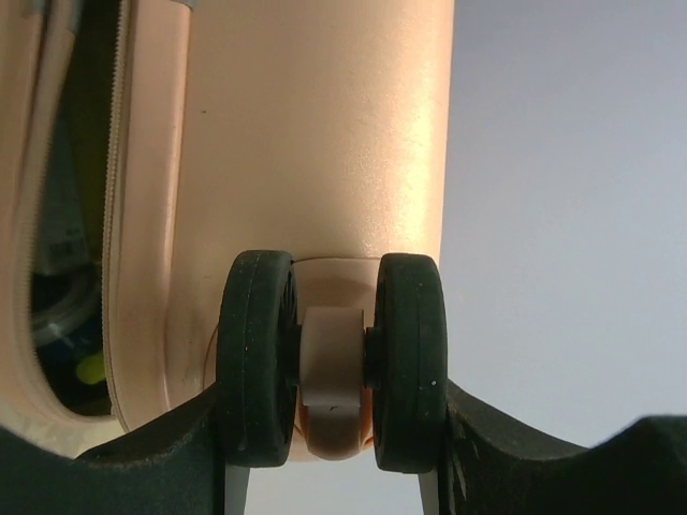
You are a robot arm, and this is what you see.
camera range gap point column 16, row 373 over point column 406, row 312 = 97 millimeters
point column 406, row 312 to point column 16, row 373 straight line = 182 millimeters
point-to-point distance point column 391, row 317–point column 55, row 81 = 159 millimeters
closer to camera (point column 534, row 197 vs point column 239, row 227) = point column 239, row 227
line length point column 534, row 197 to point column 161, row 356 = 479 millimeters
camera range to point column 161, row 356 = 159 millimeters
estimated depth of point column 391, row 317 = 95 millimeters
